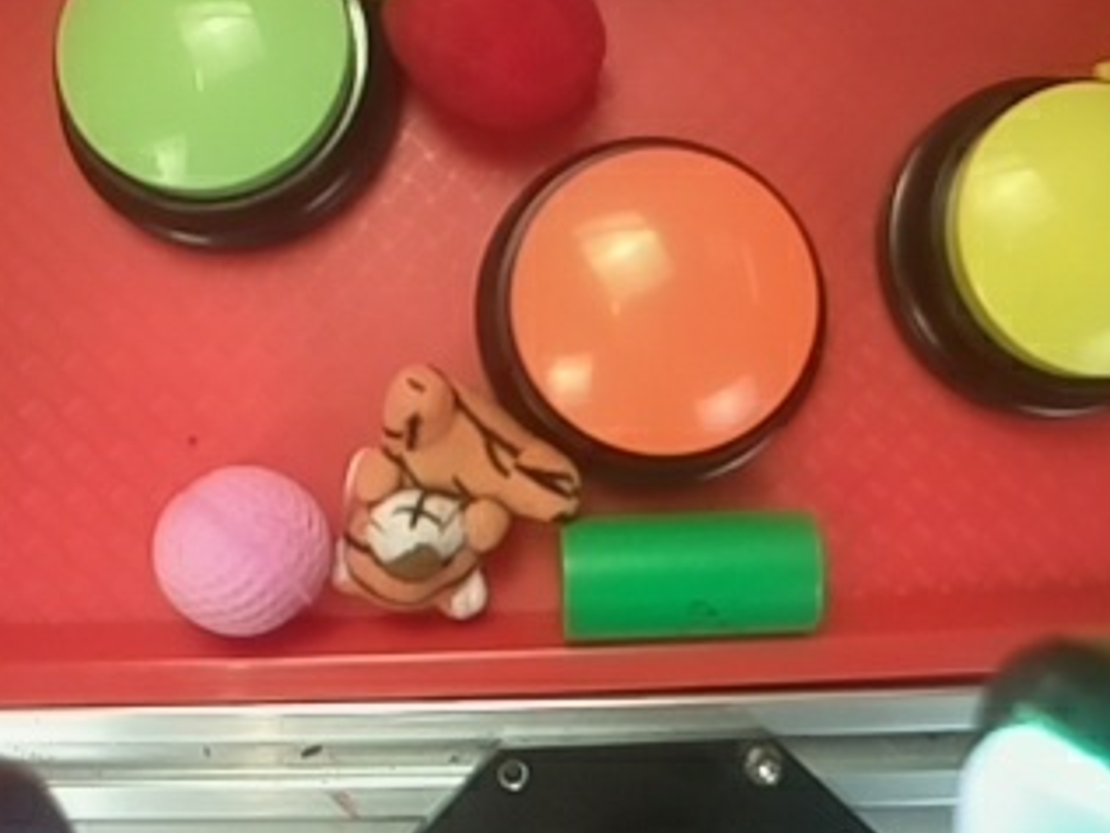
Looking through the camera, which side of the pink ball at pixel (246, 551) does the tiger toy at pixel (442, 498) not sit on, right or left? Left.
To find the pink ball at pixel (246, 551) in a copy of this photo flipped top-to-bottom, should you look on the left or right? Left.
